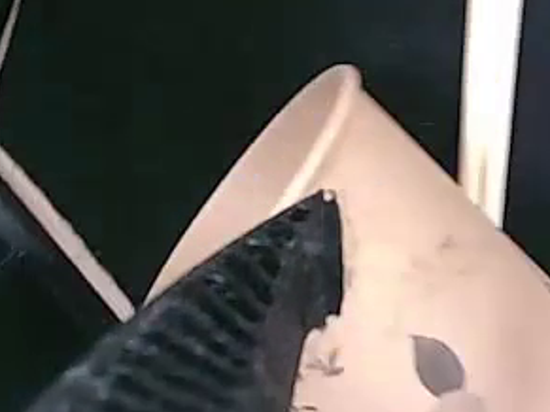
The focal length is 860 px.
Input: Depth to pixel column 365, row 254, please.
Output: 0.16 m
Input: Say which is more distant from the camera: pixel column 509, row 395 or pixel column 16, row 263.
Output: pixel column 16, row 263
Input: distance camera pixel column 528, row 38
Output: 0.20 m
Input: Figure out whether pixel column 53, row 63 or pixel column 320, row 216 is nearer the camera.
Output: pixel column 320, row 216
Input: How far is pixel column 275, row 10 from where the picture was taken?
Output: 0.21 m
